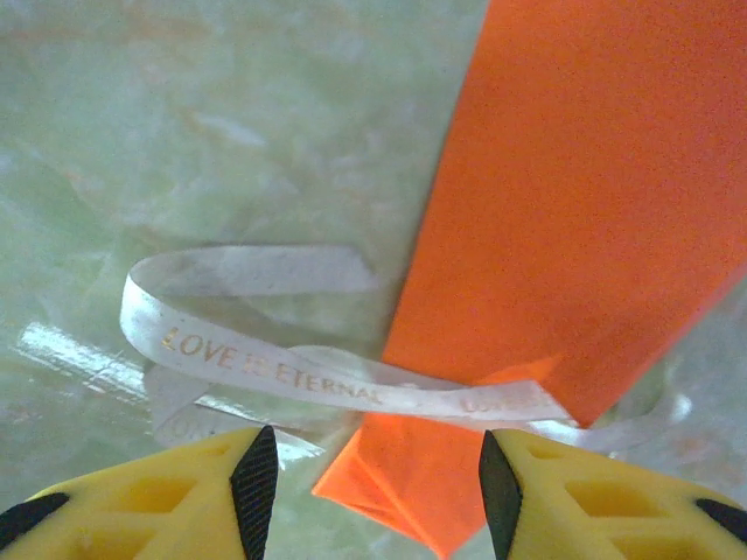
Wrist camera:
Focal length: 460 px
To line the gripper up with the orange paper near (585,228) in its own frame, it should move 12.4 cm right and 3.5 cm down.
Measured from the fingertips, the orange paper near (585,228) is 23.0 cm away.
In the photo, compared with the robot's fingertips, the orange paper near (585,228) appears higher.
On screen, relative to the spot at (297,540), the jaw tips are higher.
